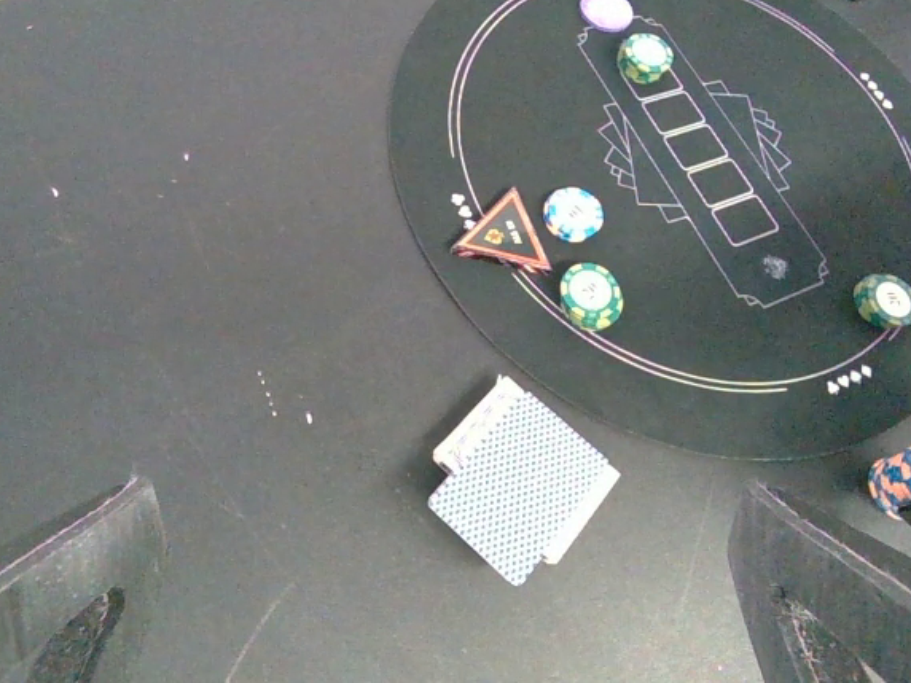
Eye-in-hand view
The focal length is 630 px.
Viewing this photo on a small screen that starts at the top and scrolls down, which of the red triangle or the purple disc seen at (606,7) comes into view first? The purple disc
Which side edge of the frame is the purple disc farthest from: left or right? Left
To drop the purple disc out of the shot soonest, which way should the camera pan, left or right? Left
